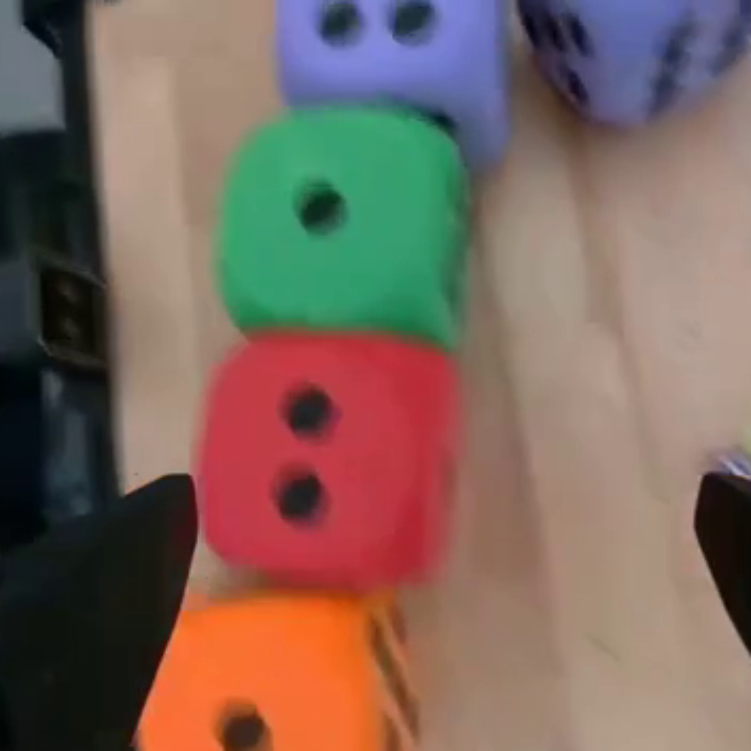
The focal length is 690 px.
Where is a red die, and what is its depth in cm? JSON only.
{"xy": [325, 444], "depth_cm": 20.3}
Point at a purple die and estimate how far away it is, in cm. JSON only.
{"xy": [637, 56], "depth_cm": 22.2}
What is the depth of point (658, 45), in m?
0.218
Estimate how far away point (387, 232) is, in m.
0.203
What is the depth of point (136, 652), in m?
0.086
